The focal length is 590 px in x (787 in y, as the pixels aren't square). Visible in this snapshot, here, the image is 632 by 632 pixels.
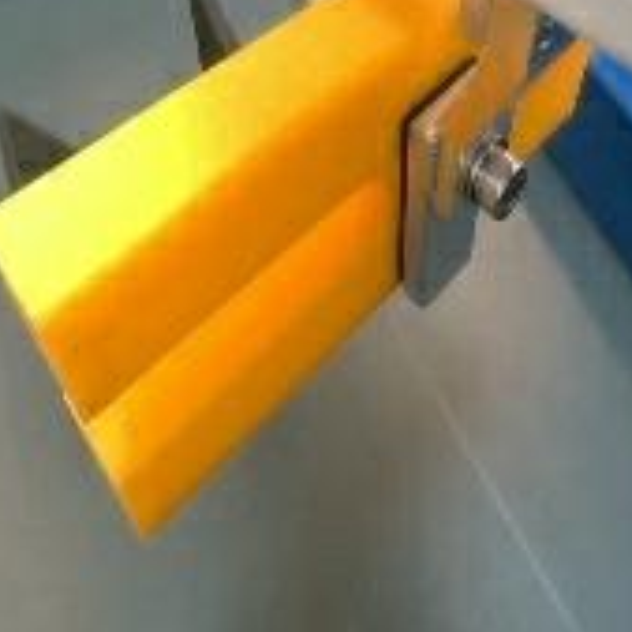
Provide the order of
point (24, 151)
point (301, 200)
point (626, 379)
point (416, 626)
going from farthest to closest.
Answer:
1. point (24, 151)
2. point (626, 379)
3. point (416, 626)
4. point (301, 200)

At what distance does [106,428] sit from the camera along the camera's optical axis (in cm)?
11.6

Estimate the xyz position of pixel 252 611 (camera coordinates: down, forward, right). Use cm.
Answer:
(7.8, 20.5, -2.2)

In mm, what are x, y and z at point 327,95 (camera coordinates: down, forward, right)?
(-31, 112, 2)

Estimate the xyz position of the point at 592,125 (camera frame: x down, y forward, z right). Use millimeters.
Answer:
(-68, 267, 131)

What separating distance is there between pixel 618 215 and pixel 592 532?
0.390 feet

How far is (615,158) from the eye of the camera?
0.850 feet

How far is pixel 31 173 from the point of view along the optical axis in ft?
0.874

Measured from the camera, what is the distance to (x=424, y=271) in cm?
14.5

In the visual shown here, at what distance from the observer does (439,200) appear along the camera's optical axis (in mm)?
132

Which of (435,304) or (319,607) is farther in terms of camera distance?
(435,304)

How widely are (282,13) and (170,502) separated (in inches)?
11.97

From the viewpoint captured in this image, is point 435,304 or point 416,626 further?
point 435,304

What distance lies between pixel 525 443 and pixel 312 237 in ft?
0.449

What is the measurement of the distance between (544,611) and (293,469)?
0.100 metres

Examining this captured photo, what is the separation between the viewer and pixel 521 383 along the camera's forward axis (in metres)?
0.241

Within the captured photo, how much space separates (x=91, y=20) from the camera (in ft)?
1.245

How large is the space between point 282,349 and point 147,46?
0.919 ft

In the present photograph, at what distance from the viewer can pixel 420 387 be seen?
24.4 centimetres

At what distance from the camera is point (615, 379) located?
0.787 ft

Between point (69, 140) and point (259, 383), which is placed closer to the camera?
point (259, 383)

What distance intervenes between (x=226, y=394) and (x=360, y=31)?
0.063 meters

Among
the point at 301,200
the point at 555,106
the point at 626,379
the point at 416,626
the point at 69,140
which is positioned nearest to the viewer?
the point at 301,200
